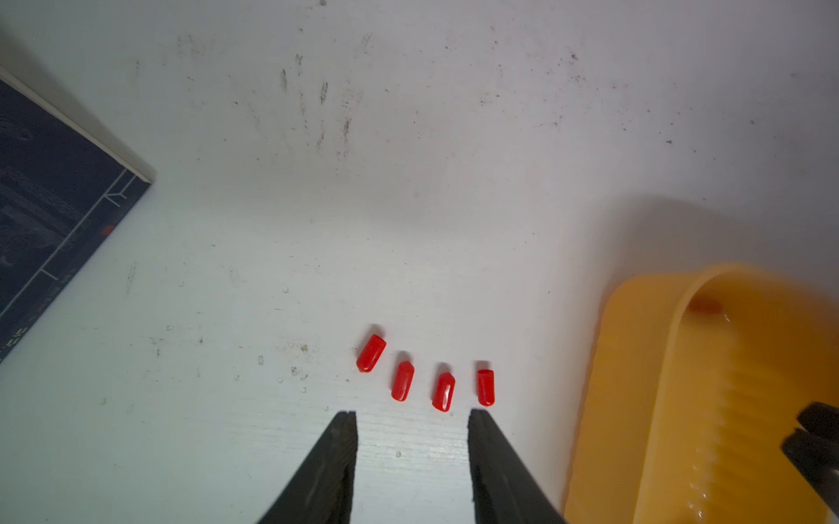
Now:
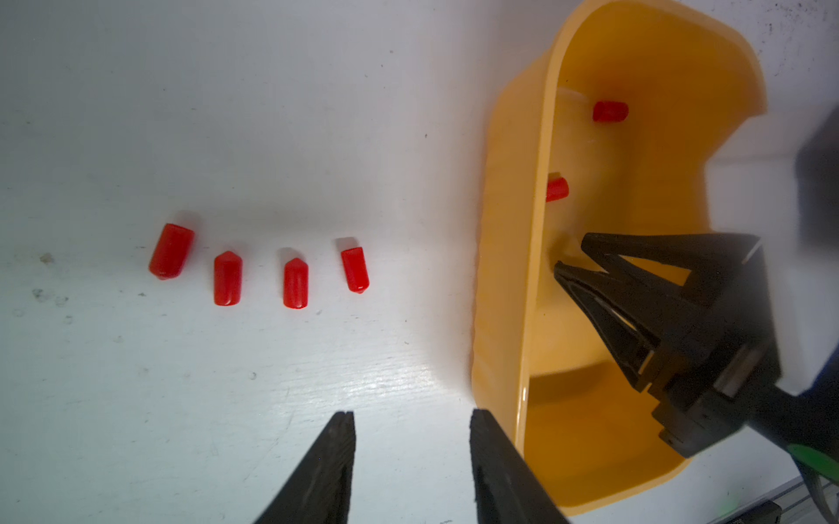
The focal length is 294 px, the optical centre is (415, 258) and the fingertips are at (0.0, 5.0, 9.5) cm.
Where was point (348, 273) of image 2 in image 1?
[481, 389]
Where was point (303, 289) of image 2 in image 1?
[449, 396]
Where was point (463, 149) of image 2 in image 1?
[576, 305]
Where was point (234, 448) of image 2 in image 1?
[373, 510]
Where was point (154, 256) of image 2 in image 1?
[361, 355]
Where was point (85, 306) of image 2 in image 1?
[314, 382]
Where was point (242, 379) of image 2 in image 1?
[391, 455]
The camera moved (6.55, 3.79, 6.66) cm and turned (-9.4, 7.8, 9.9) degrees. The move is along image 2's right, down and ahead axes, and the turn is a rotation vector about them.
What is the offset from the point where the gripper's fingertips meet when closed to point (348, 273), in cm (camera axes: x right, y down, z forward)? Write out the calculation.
In image 1: (481, 389)
Lens distortion: small
Without the rotation = (481, 389) rotated by (9.4, -7.8, -9.9) degrees = (453, 324)
Shift in x = 453 - 348 = 105 px
Pixels from centre = 453 - 415 = 38 px
Depth = (focal length * move right - pixels from centre * move ahead) / shift = (294 * 6.55 - 38 * 6.66) / 105 = (1925.7 - 253.08) / 105 = 1672.62 / 105 = 15.9 cm
Right of the camera = (x - centre x) * depth / focal length = (348 - 415) * 15.9 / 294 = -3.6 cm
Down from the camera = (y - centre y) * depth / focal length = (273 - 258) * 15.9 / 294 = 0.8 cm
Offset = (right, down, depth) - fingertips = (-3.6, 0.8, 15.9) - (0.0, 5.0, 9.5) = (-3.6, -4.2, 6.4) cm
Between the fingers? no
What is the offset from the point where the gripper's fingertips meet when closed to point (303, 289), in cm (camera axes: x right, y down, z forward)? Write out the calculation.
In image 1: (449, 396)
Lens distortion: small
Without the rotation = (449, 396) rotated by (9.4, -7.8, -9.9) degrees = (426, 336)
Shift in x = 426 - 303 = 123 px
Pixels from centre = 426 - 415 = 11 px
Depth = (focal length * move right - pixels from centre * move ahead) / shift = (294 * 6.55 - 11 * 6.66) / 123 = (1925.7 - 73.26) / 123 = 1852.44 / 123 = 15.1 cm
Right of the camera = (x - centre x) * depth / focal length = (303 - 415) * 15.1 / 294 = -5.8 cm
Down from the camera = (y - centre y) * depth / focal length = (289 - 258) * 15.1 / 294 = 1.6 cm
Offset = (right, down, depth) - fingertips = (-5.8, 1.6, 15.1) - (0.0, 5.0, 9.5) = (-5.8, -3.4, 5.6) cm
Between the fingers? no
